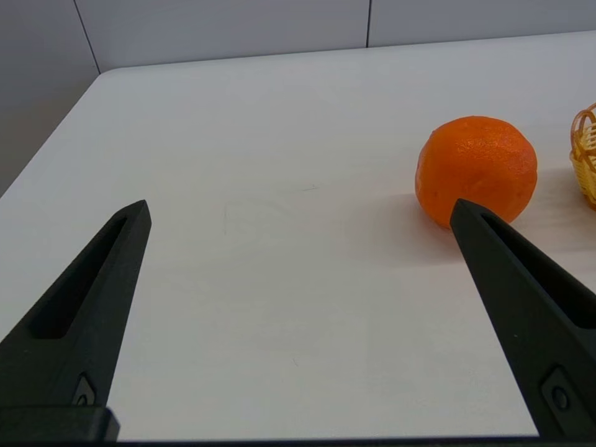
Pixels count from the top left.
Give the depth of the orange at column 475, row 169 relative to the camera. approximately 24.8 centimeters
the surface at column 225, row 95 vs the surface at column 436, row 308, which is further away the surface at column 225, row 95
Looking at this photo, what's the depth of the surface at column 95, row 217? approximately 32.0 centimeters
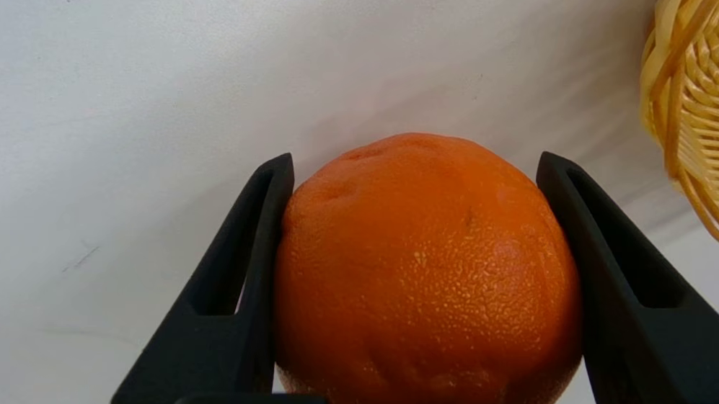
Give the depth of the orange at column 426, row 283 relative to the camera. approximately 7.9 centimeters
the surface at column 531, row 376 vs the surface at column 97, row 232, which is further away the surface at column 97, row 232
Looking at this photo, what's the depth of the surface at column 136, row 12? approximately 14.1 centimeters
